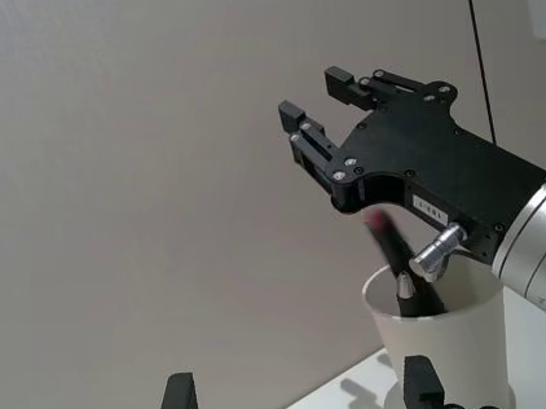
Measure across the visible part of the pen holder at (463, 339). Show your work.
Real size ≈ 7.2 cm
Edges: (385, 343), (505, 333)
Apparent size = sqrt((505 - 385)^2 + (343 - 333)^2) = 120 px
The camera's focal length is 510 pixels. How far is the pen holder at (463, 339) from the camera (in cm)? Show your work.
Depth = focal length * real size / apparent size = 510 * 7.2 / 120 = 30.6 cm
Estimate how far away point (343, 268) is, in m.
0.446
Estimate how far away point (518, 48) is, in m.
0.503
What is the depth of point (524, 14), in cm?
50.0
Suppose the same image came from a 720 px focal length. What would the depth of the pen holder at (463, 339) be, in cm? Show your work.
Depth = focal length * real size / apparent size = 720 * 7.2 / 120 = 43.2 cm
